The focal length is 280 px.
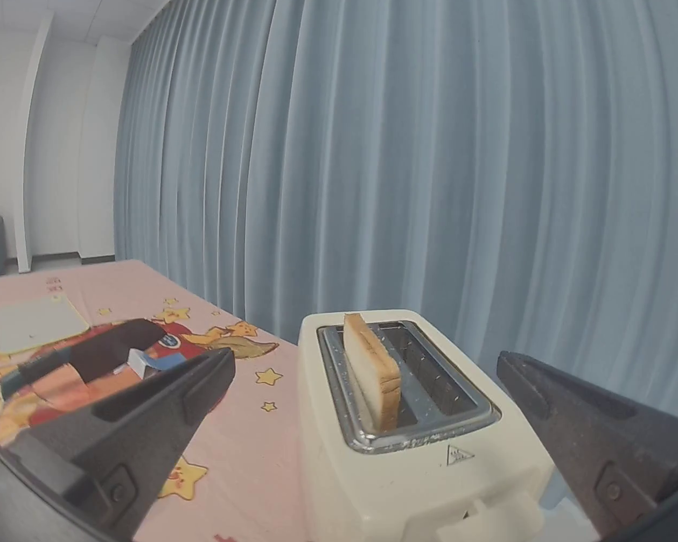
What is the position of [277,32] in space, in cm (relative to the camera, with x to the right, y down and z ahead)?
(-31.0, -105.1, 96.1)

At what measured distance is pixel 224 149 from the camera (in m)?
1.279

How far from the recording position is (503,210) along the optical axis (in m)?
0.636

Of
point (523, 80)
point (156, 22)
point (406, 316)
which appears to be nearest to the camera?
point (406, 316)

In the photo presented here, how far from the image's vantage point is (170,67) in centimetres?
168.9

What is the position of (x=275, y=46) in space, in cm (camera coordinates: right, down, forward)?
(-30.7, -97.3, 97.9)

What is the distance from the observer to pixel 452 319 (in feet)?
2.665

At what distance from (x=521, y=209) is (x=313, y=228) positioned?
2.493 feet

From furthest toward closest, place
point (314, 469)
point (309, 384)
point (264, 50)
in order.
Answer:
1. point (264, 50)
2. point (309, 384)
3. point (314, 469)

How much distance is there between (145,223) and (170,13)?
203.2 cm

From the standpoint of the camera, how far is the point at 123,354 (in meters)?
0.385

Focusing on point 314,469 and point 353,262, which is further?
point 353,262

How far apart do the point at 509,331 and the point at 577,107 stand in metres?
0.642

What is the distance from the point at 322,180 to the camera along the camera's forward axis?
977 mm

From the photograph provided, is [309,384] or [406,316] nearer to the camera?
[309,384]

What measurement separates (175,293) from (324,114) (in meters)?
0.792

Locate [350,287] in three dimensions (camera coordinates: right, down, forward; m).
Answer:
(0.040, 0.059, 1.008)

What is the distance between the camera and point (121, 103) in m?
2.657

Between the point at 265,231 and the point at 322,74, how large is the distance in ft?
2.316

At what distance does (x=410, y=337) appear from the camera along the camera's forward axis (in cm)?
25.4

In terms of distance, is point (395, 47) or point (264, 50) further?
point (264, 50)

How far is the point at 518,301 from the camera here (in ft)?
2.263

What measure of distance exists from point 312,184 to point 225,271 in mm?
702
